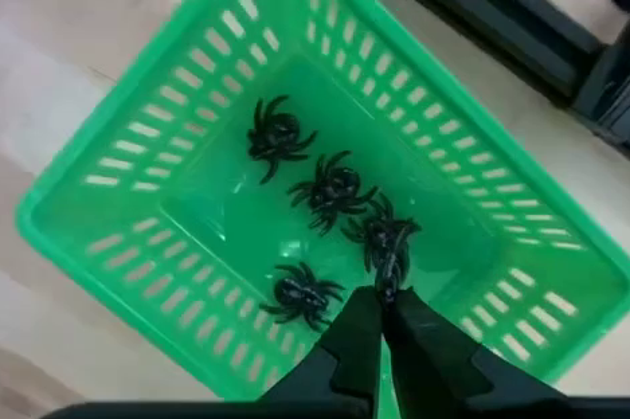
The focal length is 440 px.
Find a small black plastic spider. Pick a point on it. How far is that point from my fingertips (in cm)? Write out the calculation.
Where the fingertips would meet: pixel (390, 314), depth ≈ 10.9 cm
Small black plastic spider: pixel (375, 233), depth ≈ 17.7 cm
Forward = object depth - fingertip depth = 17.7 - 10.9 = 6.8 cm
Right of the fingertips ≈ 0.0 cm
Down from the fingertips ≈ -2.1 cm
Straight-line distance = sqrt(forward^2 + right^2 + down^2) = sqrt(6.8^2 + 0.0^2 + (-2.1)^2) = 7.1 cm
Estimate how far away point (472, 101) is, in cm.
11.8
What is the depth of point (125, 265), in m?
0.139
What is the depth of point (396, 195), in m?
0.177
